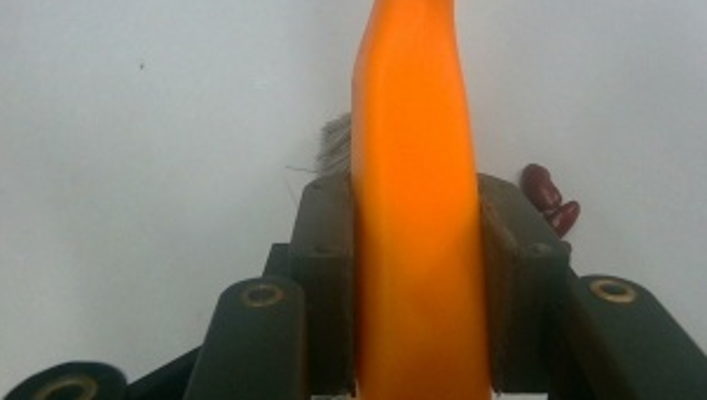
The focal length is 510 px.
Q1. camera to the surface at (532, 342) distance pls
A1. 7.9 centimetres

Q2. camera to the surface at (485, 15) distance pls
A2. 17.8 centimetres

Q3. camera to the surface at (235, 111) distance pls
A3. 17.4 centimetres

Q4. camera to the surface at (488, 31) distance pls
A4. 17.6 centimetres

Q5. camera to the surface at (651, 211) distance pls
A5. 14.9 centimetres

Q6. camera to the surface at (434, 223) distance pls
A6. 8.9 centimetres

